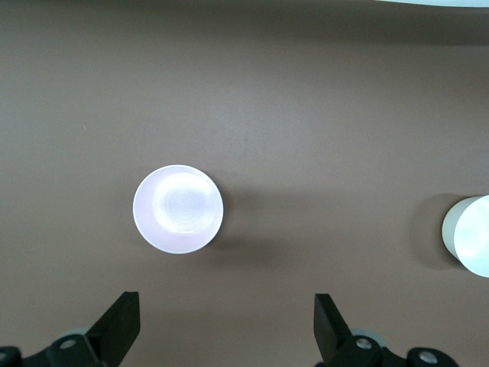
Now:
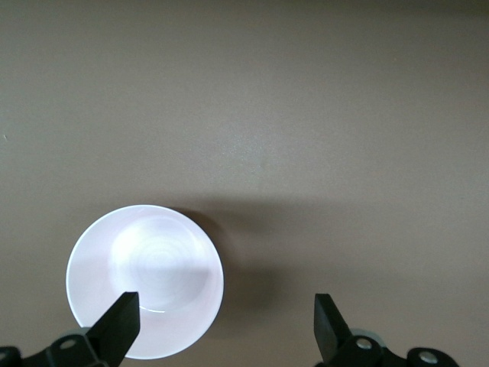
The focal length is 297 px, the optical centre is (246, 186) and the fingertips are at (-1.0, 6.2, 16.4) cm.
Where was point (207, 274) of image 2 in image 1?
[212, 210]
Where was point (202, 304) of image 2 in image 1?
[209, 228]
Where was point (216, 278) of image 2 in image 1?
[218, 213]
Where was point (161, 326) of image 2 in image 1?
[185, 240]
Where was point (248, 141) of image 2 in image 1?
[236, 126]
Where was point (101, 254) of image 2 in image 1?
[149, 196]
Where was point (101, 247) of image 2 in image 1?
[150, 191]
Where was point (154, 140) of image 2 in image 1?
[177, 126]
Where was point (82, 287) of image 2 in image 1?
[141, 214]
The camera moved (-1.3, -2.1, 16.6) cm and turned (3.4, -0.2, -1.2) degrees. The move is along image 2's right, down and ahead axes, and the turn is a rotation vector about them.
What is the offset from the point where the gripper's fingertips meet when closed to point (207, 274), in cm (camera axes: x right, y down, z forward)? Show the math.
Match in image 1: (212, 210)
Lens distortion: small
With the camera's turn undone = (212, 210) rotated by (-3.4, 0.2, 1.2) degrees = (212, 227)
Shift in y = 227 - 274 = -47 px
Pixels from centre = 227 - 186 = 41 px
Depth = (focal length × move down - pixels from centre × move ahead) / shift = (297 × (-2.1) - 41 × 16.6) / (-47) = (-623.7 - 680.6) / (-47) = -1304.3 / (-47) = 27.8 cm
Right of the camera = (x - centre x) × depth / focal length = (207 - 246) × 27.8 / 297 = -3.7 cm
Down from the camera = (y - centre y) × depth / focal length = (274 - 186) × 27.8 / 297 = 8.2 cm
From the fingertips = (right, down, depth) - fingertips = (-3.7, 8.2, 27.8) - (-1.0, 6.2, 16.4) = (-2.7, 2.0, 11.4) cm
Between the fingers? no
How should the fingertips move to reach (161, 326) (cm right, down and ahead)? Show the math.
Match in image 1: (185, 240)
Lens distortion: small
With the camera's turn undone = (185, 240) rotated by (-3.4, 0.2, 1.2) degrees = (184, 257)
Shift in y = 257 - 326 = -69 px
Pixels from centre = 257 - 186 = 71 px
Depth = (focal length × move down - pixels from centre × move ahead) / shift = (297 × (-2.1) - 71 × 16.6) / (-69) = (-623.7 - 1178.6) / (-69) = -1802.3 / (-69) = 26.1 cm
Right of the camera ≈ -7.6 cm
Down from the camera ≈ 12.4 cm
From the fingertips = (right, down, depth) - fingertips = (-7.6, 12.4, 26.1) - (-1.0, 6.2, 16.4) = (-6.6, 6.2, 9.7) cm
Between the fingers? no
